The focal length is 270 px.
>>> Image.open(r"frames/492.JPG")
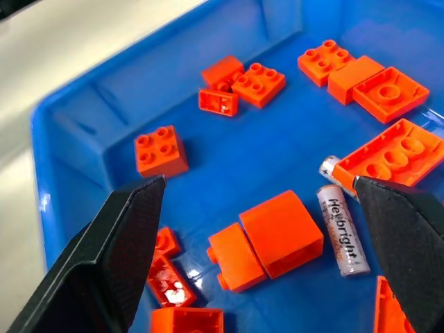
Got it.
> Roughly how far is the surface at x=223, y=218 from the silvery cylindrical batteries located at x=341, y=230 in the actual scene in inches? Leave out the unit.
2.7
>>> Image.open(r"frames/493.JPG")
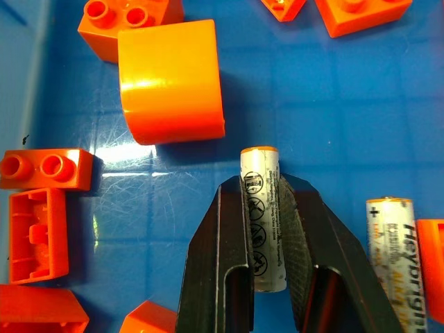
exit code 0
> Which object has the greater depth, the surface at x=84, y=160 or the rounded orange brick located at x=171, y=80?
surface at x=84, y=160
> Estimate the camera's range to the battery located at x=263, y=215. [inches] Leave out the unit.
3.7
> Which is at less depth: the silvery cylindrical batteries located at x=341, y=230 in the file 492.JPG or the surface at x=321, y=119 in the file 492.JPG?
silvery cylindrical batteries located at x=341, y=230 in the file 492.JPG
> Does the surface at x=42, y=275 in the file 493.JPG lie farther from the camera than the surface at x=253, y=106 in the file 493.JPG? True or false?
false
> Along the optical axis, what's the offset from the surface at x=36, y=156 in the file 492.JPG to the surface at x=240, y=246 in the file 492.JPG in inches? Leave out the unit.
-1.0
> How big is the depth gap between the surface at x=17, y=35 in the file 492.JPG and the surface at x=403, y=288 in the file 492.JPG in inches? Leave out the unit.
13.4
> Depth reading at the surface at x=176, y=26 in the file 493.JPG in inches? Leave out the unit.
3.6
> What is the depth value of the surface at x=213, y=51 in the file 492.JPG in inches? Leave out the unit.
8.9
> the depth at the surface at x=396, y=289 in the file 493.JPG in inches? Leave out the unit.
3.5
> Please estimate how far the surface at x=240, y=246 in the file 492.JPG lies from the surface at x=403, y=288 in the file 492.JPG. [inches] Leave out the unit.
3.3
